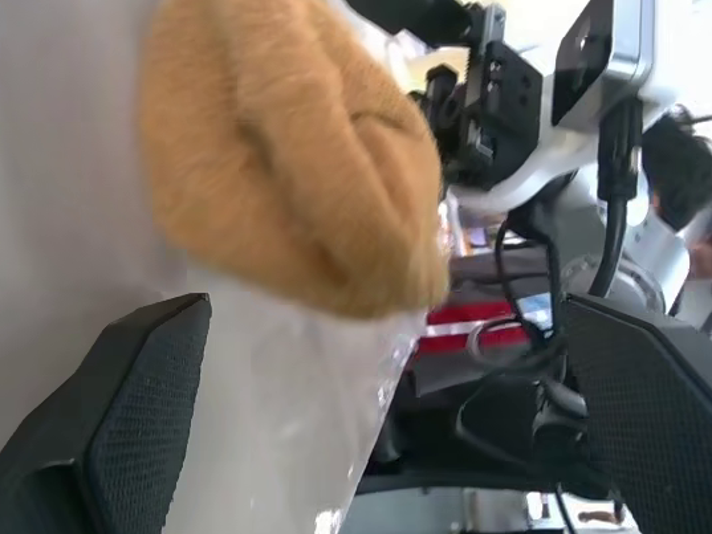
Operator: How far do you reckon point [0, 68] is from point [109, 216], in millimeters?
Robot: 30
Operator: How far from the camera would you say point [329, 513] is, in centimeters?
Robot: 18.3
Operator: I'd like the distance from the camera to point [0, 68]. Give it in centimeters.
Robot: 8.5
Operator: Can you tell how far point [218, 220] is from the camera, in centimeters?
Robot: 9.6
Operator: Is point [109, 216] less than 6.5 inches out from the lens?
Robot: yep
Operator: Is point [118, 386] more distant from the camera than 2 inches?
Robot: yep
